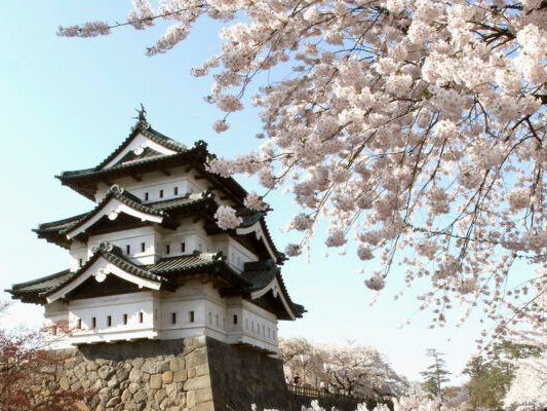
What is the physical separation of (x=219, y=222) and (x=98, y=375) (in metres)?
10.4

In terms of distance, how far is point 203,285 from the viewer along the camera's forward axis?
14.8 m

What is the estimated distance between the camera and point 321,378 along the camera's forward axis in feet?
110

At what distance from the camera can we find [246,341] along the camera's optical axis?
52.0 feet

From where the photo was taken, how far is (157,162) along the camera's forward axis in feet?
54.2

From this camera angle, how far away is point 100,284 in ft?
50.0

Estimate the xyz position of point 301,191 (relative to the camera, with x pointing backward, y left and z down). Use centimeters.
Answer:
(-573, -29, -14)

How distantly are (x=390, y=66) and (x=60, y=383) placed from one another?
13590 mm

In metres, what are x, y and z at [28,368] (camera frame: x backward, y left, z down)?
(-12.26, 5.45, 3.61)

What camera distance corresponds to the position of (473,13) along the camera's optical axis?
4442 mm

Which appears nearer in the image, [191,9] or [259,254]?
[191,9]

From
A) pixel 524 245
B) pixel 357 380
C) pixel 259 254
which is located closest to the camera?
pixel 524 245

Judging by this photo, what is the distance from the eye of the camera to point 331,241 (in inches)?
245

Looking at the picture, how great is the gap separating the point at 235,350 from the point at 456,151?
10.8 meters

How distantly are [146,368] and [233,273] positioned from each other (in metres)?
3.29

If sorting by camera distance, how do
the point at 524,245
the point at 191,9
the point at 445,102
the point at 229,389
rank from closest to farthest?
the point at 445,102 < the point at 524,245 < the point at 191,9 < the point at 229,389

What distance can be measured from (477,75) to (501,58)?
1.32ft

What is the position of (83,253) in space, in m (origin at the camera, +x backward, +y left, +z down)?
(-17.10, 5.88, 1.48)

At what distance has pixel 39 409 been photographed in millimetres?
11772

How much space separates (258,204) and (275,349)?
13.4m

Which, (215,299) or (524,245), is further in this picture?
(215,299)

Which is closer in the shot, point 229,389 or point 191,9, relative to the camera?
point 191,9

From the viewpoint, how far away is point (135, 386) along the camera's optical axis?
14.1 meters
